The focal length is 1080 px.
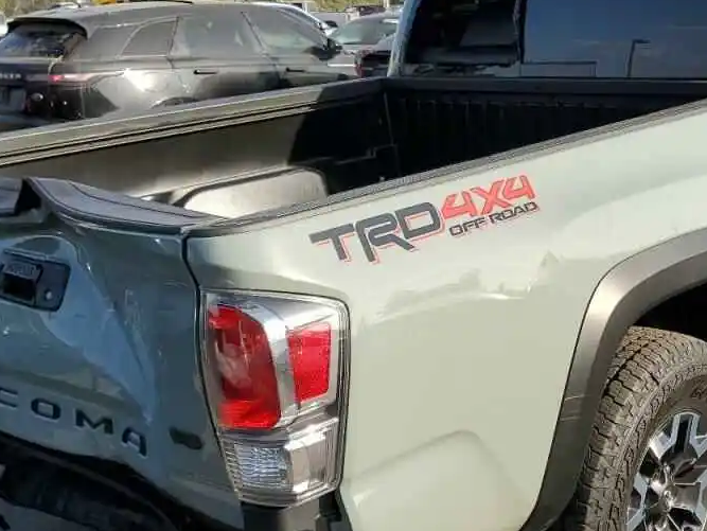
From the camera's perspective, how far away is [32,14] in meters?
9.56

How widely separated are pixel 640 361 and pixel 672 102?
4.50 ft

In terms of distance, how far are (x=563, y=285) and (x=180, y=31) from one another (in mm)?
7634

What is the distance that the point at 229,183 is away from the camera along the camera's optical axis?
4032mm

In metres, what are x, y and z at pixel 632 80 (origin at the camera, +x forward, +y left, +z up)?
(3.86, -1.01, 0.67)

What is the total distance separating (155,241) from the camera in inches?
80.2

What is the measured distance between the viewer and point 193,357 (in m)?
2.04

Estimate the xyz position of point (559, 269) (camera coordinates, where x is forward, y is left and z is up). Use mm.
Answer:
(2396, -463, -9)

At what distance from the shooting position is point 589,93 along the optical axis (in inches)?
154

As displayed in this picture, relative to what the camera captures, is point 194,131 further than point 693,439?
Yes

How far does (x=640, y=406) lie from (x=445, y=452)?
672 millimetres

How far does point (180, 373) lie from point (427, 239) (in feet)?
1.82

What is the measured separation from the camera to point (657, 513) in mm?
2889

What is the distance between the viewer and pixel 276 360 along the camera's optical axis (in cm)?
195

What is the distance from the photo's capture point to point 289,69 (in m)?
10.2

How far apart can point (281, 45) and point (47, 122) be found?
8.01 ft

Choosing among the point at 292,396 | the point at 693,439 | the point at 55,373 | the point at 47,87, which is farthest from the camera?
the point at 47,87

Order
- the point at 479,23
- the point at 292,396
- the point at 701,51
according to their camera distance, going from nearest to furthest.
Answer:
the point at 292,396 < the point at 701,51 < the point at 479,23

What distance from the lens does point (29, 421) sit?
255cm

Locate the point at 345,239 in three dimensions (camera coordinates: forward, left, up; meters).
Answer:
(2.06, 0.02, 0.05)

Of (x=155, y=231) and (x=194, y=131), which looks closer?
(x=155, y=231)

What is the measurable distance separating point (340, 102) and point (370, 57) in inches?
216

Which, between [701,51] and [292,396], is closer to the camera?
[292,396]
